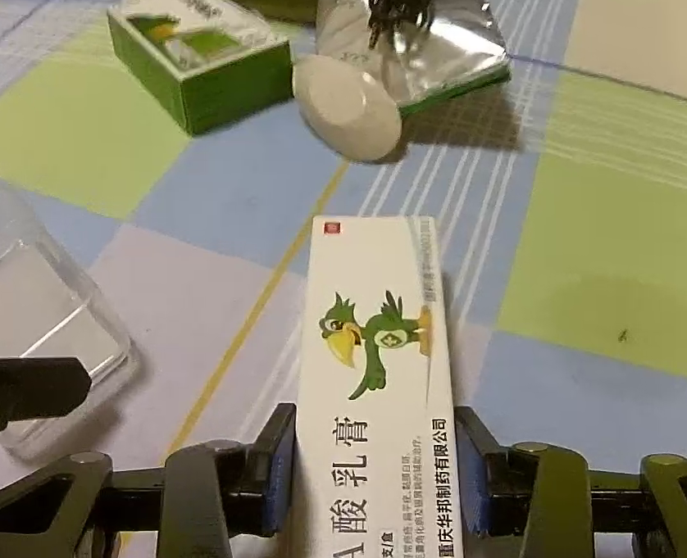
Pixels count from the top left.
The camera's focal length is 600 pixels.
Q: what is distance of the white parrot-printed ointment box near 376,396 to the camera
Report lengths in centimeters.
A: 14 cm
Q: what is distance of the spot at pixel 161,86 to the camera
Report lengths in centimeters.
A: 27 cm
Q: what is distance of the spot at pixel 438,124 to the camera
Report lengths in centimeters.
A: 27 cm
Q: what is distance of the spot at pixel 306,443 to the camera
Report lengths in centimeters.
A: 13 cm
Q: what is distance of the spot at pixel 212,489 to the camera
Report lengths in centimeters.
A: 8 cm
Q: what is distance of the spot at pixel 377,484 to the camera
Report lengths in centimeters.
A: 12 cm
